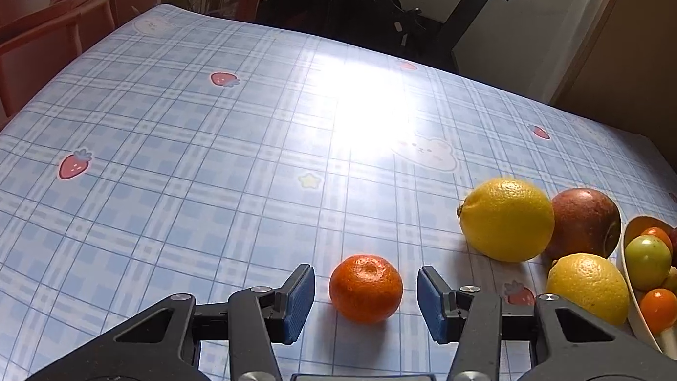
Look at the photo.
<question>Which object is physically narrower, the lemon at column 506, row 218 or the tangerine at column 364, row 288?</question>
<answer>tangerine</answer>
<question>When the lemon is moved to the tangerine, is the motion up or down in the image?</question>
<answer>down</answer>
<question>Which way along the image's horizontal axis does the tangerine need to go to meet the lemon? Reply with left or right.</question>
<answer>right</answer>
